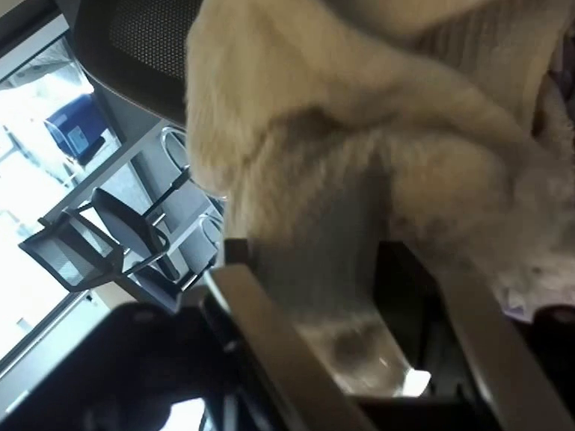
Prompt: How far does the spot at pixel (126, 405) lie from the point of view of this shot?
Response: 106mm

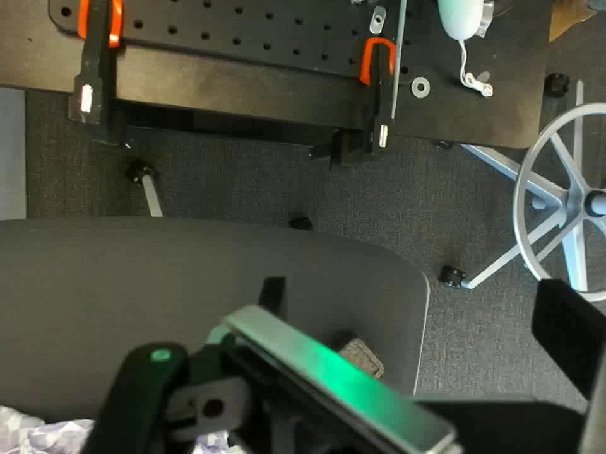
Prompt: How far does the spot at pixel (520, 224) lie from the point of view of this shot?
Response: 1066mm

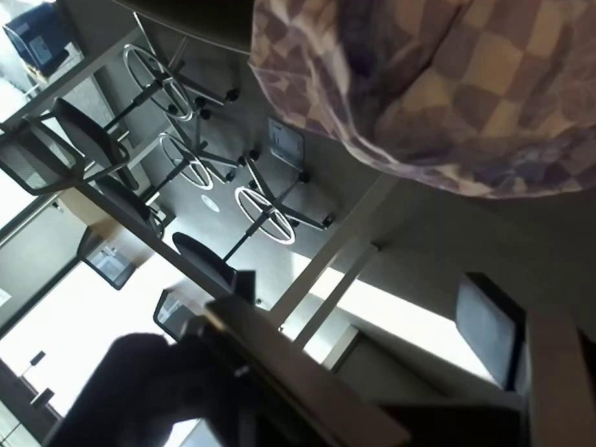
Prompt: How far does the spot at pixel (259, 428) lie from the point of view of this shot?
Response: 98mm

